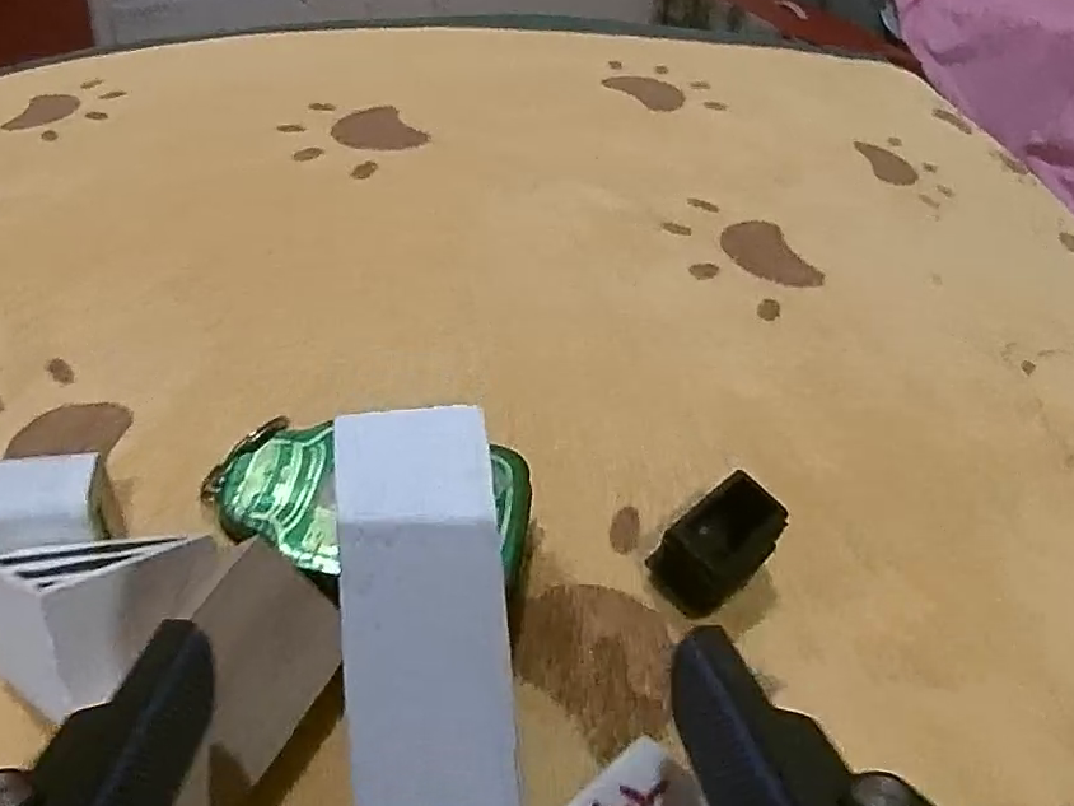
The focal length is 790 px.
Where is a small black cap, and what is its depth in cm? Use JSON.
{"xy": [715, 544], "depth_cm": 15.9}
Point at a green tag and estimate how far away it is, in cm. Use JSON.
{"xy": [284, 492], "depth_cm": 16.6}
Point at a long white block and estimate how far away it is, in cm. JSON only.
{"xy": [423, 647], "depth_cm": 13.4}
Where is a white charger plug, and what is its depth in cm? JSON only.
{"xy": [9, 506], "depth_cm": 14.7}
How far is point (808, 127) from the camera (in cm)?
35.5
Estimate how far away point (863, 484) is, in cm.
19.9
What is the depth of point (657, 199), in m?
0.290
